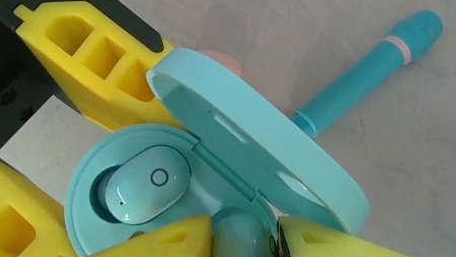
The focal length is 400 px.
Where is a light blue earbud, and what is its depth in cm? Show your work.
Location: (149, 184)
Edge pixels: (108, 211), (185, 160)
Apparent span = sqrt((185 - 108)**2 + (211 - 160)**2) = 92 px
True span ~ 2.1 cm
Distance from the camera = focal length * true span / apparent span = 400 * 2.1 / 92 = 9.1 cm
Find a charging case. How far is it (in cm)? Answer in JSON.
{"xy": [253, 161], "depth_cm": 10.1}
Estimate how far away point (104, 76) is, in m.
0.114
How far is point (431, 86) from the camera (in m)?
0.448
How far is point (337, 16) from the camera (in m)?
0.484
